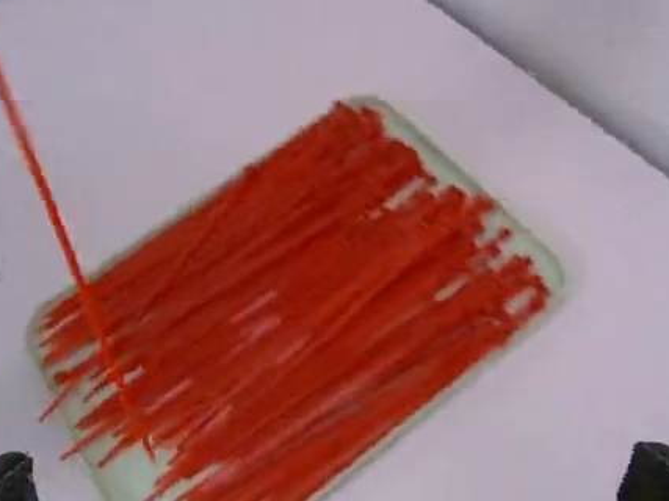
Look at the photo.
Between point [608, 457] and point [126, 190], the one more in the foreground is point [608, 457].
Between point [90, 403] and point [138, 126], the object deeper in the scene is point [138, 126].
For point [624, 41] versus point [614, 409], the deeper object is point [624, 41].
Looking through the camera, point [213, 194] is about 0.544 m away.
